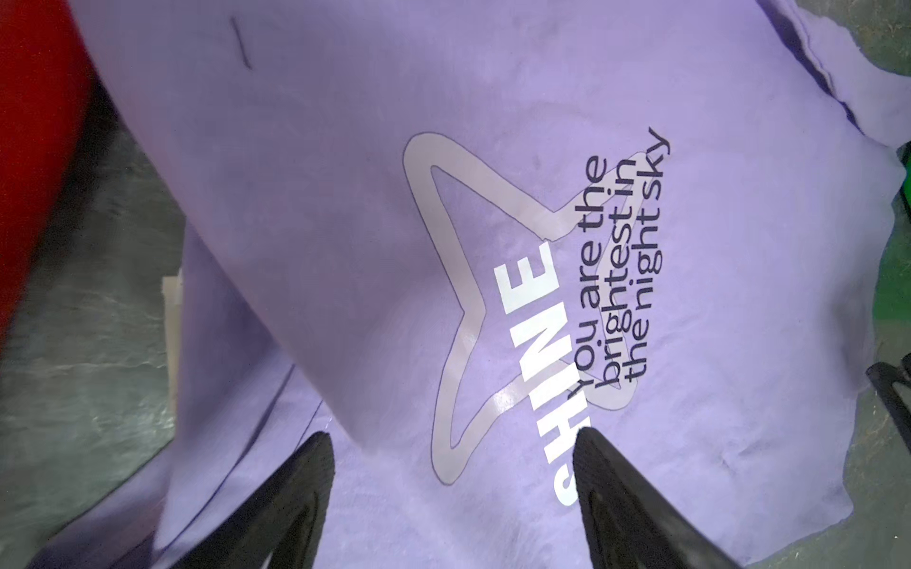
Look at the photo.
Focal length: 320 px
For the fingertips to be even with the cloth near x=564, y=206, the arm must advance 0.10 meters.
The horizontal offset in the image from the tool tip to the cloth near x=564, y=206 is 0.06 meters right.
